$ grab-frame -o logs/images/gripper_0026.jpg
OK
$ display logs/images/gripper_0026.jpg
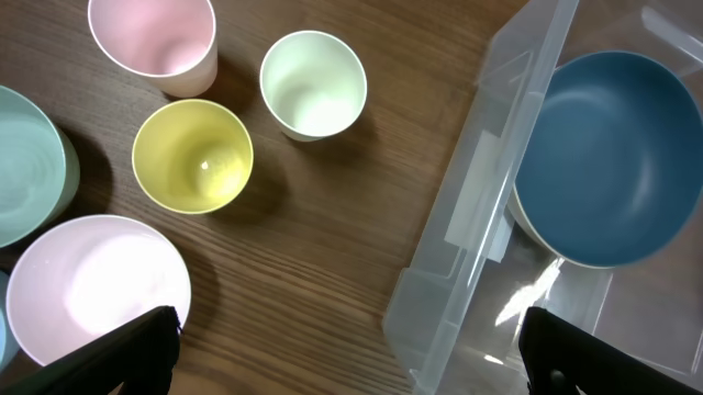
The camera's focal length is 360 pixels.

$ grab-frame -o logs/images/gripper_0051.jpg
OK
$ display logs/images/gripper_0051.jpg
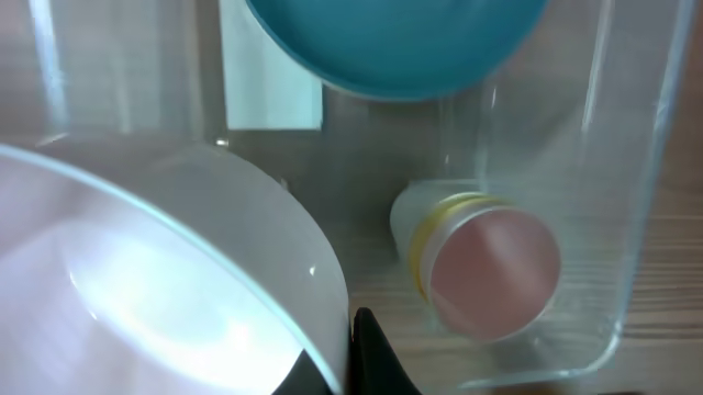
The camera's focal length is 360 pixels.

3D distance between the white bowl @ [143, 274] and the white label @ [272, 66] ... 19.2 centimetres
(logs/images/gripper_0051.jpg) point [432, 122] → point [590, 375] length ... 33.2 centimetres
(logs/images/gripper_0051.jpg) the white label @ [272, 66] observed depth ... 26.6 centimetres
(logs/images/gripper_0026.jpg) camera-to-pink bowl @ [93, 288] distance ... 29.3 centimetres
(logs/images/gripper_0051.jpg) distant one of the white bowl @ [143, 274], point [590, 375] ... point [590, 375]
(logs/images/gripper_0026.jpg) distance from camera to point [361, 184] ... 34.7 centimetres
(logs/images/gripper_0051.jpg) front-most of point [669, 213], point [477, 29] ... point [477, 29]
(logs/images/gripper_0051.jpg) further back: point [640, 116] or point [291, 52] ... point [640, 116]
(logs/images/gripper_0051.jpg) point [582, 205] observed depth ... 33.4 centimetres
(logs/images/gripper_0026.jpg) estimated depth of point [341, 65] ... 28.2 centimetres
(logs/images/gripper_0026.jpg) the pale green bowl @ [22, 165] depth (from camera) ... 28.5 centimetres
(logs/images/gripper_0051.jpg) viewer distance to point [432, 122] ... 29.5 centimetres
